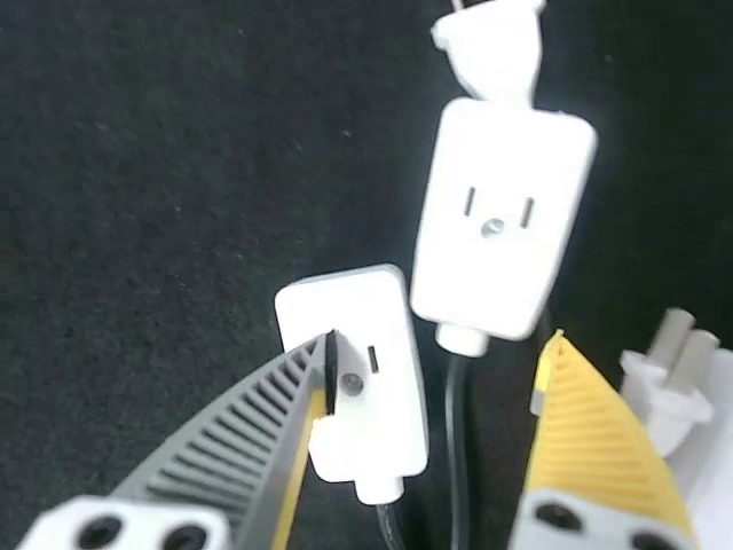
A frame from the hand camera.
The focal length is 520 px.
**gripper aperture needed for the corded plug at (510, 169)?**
About 1.0 inches.

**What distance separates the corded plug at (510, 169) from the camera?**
About 3.5 inches.

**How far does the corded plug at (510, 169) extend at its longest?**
About 1.9 inches.

